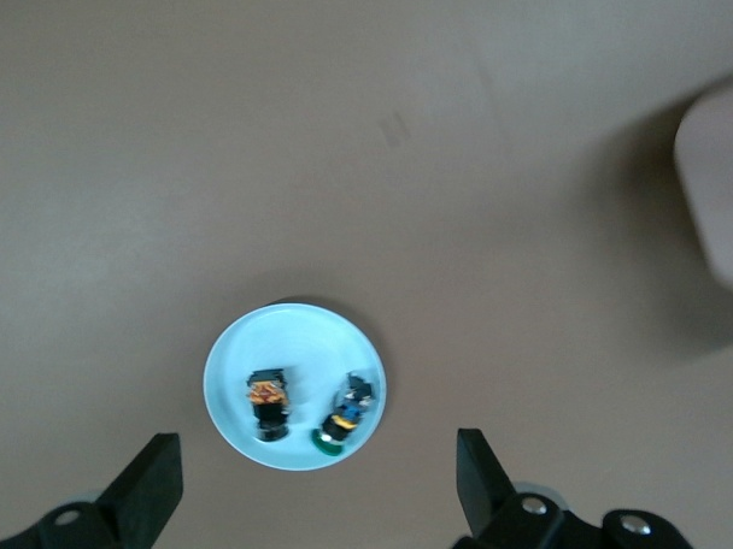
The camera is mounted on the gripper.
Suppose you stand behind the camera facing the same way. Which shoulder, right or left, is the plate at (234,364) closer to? left
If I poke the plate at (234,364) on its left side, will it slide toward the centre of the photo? yes
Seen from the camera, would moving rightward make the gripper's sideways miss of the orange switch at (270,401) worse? yes
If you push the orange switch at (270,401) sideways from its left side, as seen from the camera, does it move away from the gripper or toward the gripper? toward the gripper
